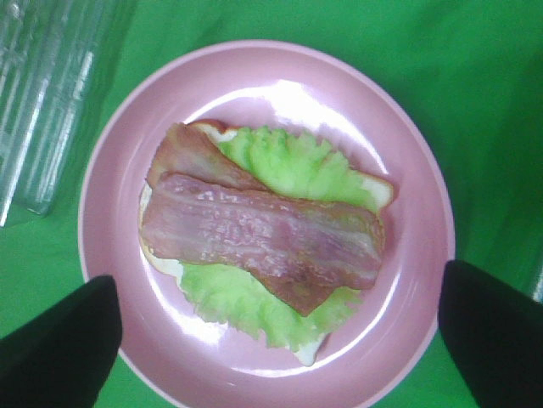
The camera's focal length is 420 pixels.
Does the plate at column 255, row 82 lie closer than 30 cm to the tips of the claw? Answer: yes
Tell me how far into the scene the sandwich sits, measured from the camera. Answer in centimeters. No need to be exact. Answer: 22 cm
